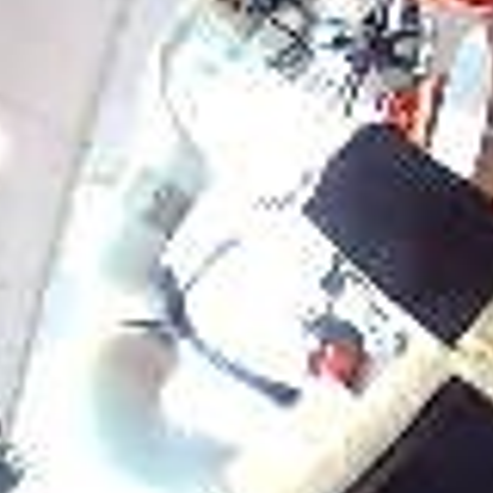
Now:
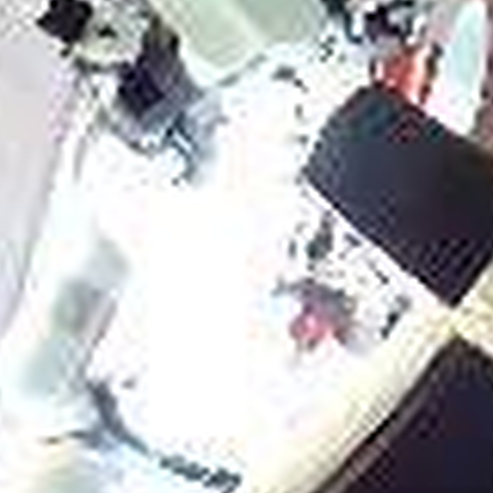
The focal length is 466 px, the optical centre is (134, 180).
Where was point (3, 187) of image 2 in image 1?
[16, 227]
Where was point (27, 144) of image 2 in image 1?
[38, 190]
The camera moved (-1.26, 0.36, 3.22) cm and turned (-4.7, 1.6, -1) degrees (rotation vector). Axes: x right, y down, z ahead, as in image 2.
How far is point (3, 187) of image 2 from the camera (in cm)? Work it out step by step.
In image 1: (16, 227)
Lens distortion: small
Without the rotation = (16, 227) rotated by (4.7, -1.6, 1) degrees = (2, 187)
Disparity in x = 2 - 3 = -1 px, too small to triangulate
Estimated depth ~ 319.1 cm
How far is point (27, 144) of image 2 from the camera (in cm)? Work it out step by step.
In image 1: (38, 190)
Lens distortion: small
Without the rotation = (38, 190) rotated by (4.7, -1.6, 1) degrees = (24, 150)
Disparity in y = 150 - 144 = 6 px, too small to triangulate
Estimated depth ~ 337.6 cm
